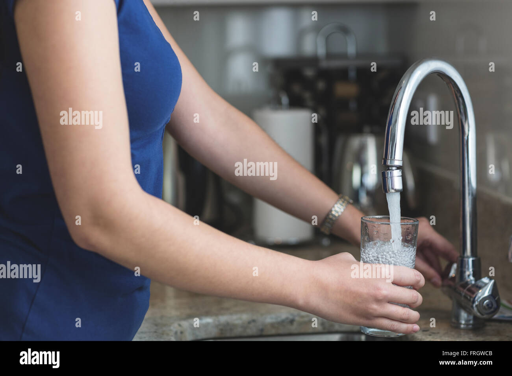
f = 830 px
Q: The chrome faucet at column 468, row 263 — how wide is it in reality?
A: 11.3 cm
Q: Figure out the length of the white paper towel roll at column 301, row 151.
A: 25.2 cm
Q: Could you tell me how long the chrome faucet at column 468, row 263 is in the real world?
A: 33.1 cm
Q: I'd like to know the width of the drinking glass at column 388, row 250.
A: 5.7 cm
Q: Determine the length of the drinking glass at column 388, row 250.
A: 12.9 cm
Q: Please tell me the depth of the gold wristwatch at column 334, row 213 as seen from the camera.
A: 103.3 cm
